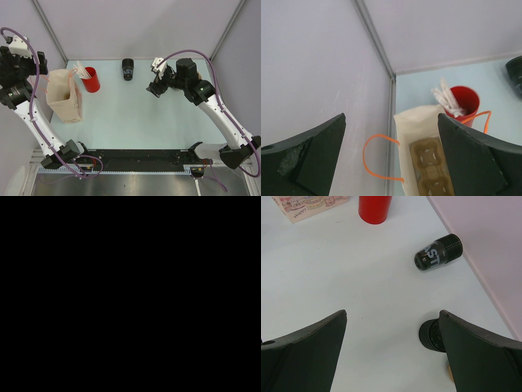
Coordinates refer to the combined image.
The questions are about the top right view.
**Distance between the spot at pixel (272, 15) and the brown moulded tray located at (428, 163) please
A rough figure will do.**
22 inches

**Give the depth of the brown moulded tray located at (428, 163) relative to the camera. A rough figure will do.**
21 inches

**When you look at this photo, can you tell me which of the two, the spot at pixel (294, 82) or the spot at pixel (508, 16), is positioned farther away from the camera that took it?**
the spot at pixel (508, 16)

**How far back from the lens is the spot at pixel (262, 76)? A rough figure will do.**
8 inches

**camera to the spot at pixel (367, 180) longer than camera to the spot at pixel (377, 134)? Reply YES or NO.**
NO

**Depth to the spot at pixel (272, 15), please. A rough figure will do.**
9 inches

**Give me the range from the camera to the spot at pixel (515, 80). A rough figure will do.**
22 inches

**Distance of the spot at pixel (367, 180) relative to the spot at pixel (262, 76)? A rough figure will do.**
15 inches

